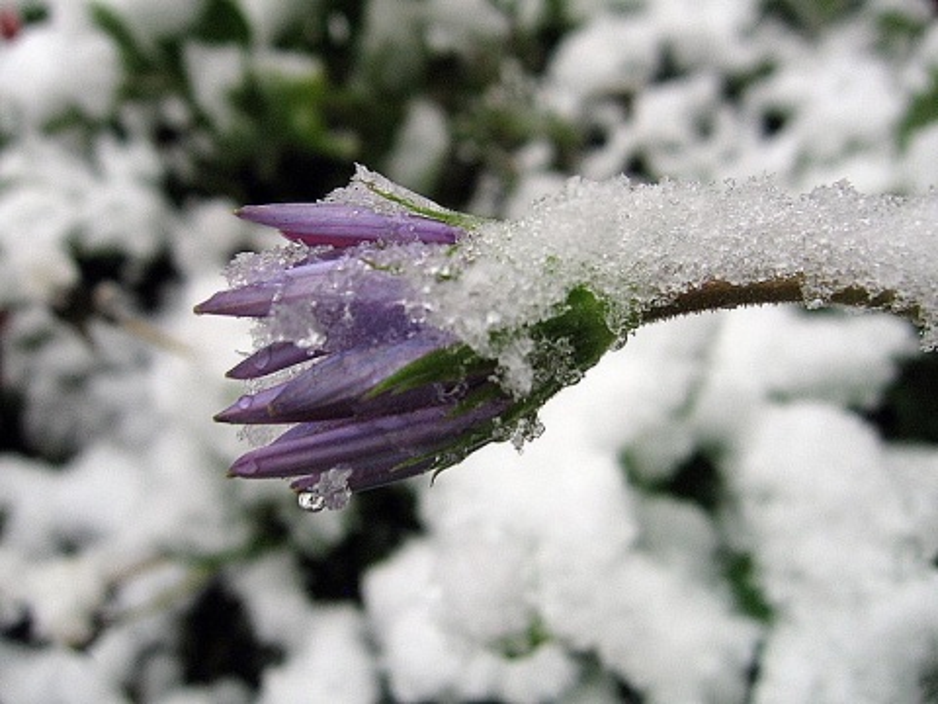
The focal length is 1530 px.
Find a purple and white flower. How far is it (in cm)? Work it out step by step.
Location: (352, 354)
Edges: (309, 206), (387, 480)
Size in the image = sqrt((387 - 309)^2 + (480 - 206)^2) = 285 px
True size: about 2.5 cm
Depth = focal length * true size / size in the image = 1530 * 2.5 / 285 = 13.4 cm
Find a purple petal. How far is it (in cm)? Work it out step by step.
Location: (366, 442)
Edges: (231, 470), (507, 405)
Size in the image = sqrt((507 - 231)^2 + (470 - 405)^2) = 284 px
True size: about 2.5 cm
Depth = focal length * true size / size in the image = 1530 * 2.5 / 284 = 13.5 cm
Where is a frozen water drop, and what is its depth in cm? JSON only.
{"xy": [327, 491], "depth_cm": 13.4}
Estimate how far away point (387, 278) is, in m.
0.13
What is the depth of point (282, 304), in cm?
13.1
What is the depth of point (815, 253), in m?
0.14
